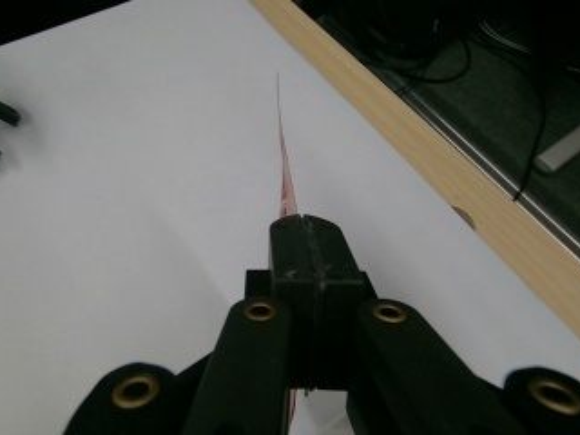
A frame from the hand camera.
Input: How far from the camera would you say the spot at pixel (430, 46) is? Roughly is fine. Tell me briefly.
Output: Measured from the camera, the spot at pixel (430, 46) is 157 cm away.
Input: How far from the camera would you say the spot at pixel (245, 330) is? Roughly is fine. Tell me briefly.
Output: Measured from the camera, the spot at pixel (245, 330) is 7 cm away.
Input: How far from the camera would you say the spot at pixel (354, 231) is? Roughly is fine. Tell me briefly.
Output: Measured from the camera, the spot at pixel (354, 231) is 44 cm away.
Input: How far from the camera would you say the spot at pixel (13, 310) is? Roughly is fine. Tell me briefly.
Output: Measured from the camera, the spot at pixel (13, 310) is 37 cm away.
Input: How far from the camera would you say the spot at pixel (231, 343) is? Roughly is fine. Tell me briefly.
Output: Measured from the camera, the spot at pixel (231, 343) is 6 cm away.
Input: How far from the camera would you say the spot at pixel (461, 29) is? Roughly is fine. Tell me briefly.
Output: Measured from the camera, the spot at pixel (461, 29) is 162 cm away.
